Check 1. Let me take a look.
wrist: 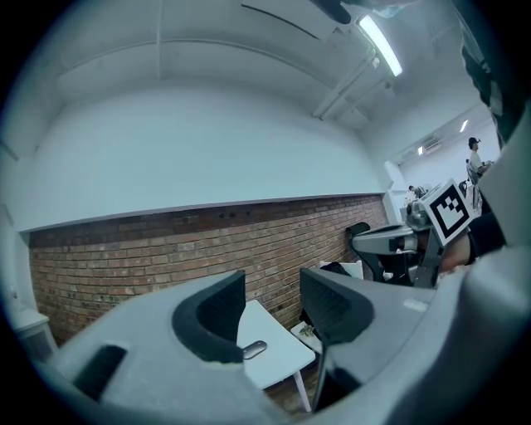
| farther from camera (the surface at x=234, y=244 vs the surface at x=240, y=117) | The surface at x=240, y=117. |
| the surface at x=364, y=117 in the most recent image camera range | 201.0 cm. |
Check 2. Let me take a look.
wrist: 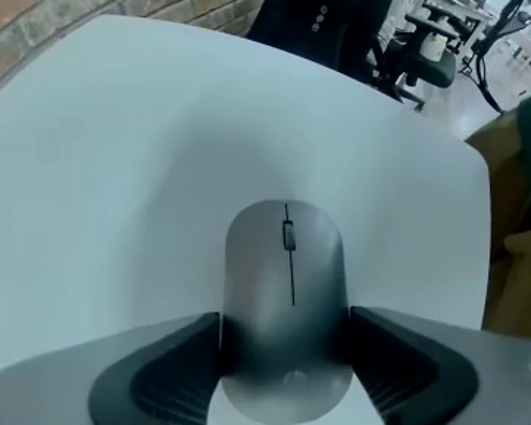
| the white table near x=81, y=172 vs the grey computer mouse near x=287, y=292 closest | The grey computer mouse. |
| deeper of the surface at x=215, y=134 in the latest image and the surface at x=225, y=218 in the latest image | The surface at x=215, y=134 in the latest image. |
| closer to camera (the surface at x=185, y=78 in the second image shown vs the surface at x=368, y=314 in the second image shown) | The surface at x=368, y=314 in the second image shown. |
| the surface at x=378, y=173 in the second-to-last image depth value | 226.2 cm. |
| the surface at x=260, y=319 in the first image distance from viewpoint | 54.4 cm. |
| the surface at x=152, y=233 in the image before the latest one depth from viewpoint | 64.2 cm. |
